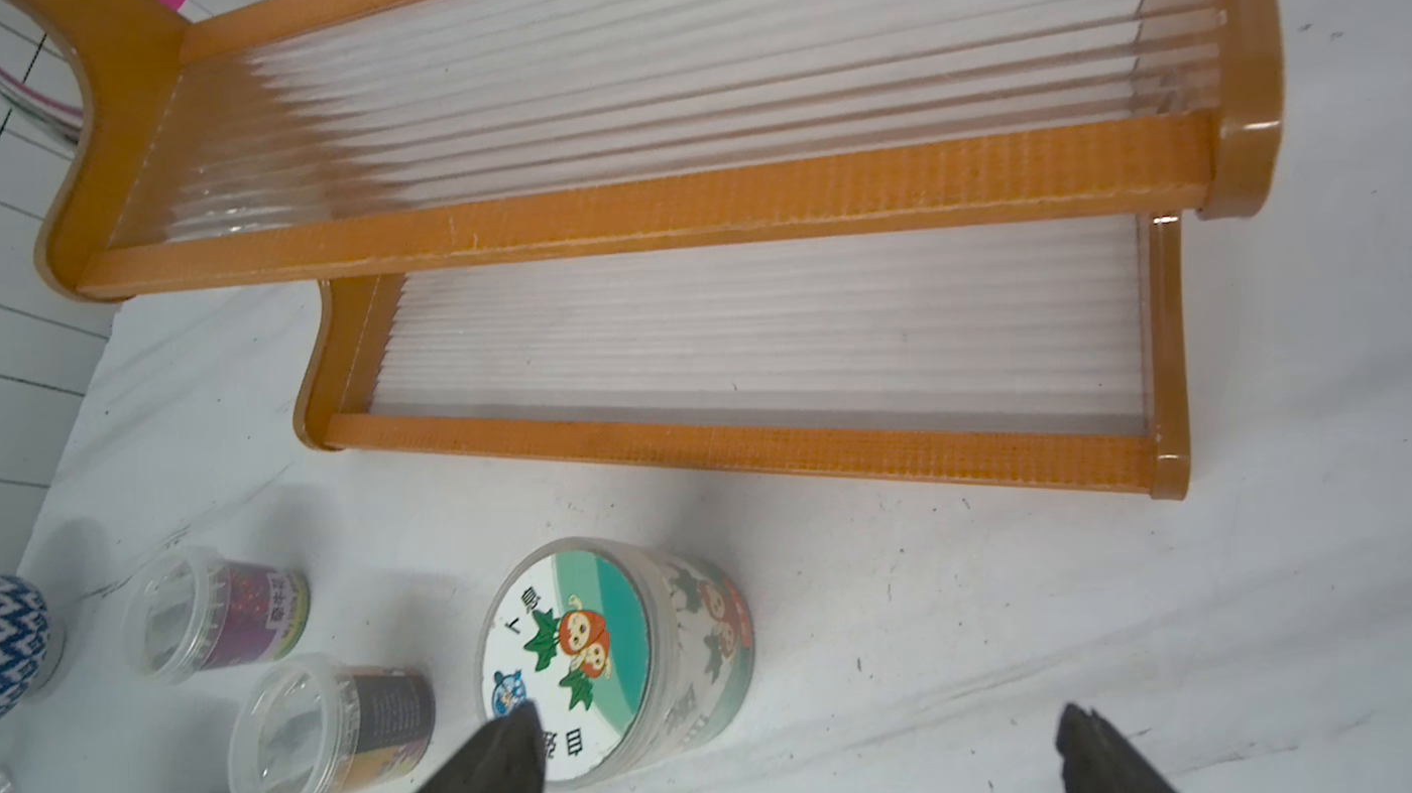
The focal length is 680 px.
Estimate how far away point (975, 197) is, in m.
0.171
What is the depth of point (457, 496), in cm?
40.9
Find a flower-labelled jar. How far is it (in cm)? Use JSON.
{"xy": [616, 633], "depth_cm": 24.9}
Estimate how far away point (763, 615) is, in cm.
32.0
